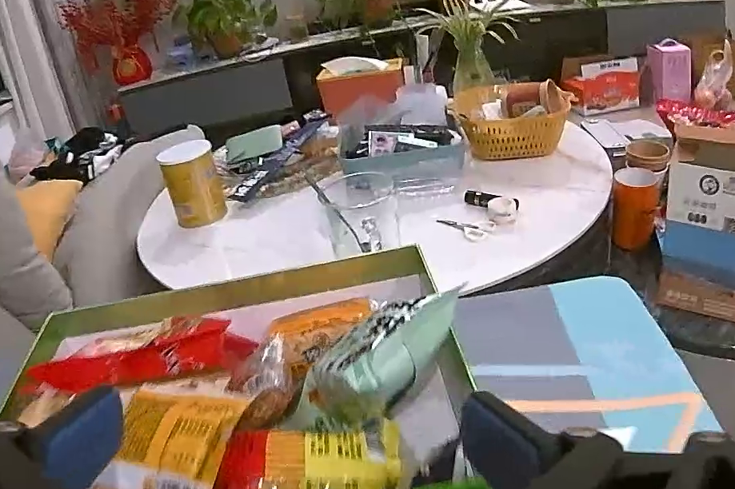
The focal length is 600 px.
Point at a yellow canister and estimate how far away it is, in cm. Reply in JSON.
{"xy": [189, 168], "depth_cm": 86.4}
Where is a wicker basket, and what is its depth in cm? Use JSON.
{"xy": [535, 135], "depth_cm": 82.6}
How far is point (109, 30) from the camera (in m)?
2.205
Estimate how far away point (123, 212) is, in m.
0.898
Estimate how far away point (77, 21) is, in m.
2.177
